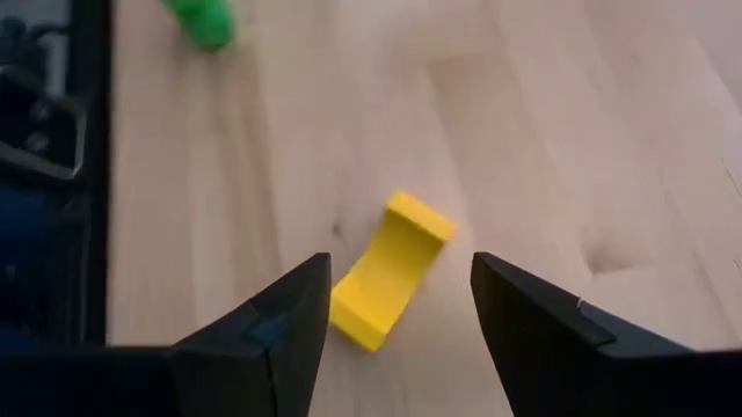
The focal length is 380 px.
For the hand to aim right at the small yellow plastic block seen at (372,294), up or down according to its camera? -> down
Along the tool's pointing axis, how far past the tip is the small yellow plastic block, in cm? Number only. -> 3.8
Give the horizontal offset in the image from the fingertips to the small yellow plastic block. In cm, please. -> 1.0 to the left
